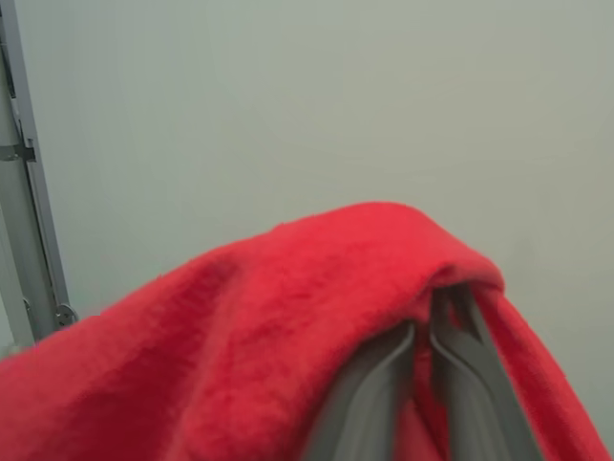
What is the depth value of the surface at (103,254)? 77.9 centimetres.
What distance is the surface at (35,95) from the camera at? 72.1 centimetres.
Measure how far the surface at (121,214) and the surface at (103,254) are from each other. 8.0 centimetres.
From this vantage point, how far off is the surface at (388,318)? 8.5 centimetres.
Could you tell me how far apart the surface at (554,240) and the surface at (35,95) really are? 72.2 centimetres.
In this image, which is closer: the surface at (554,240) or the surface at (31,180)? The surface at (554,240).
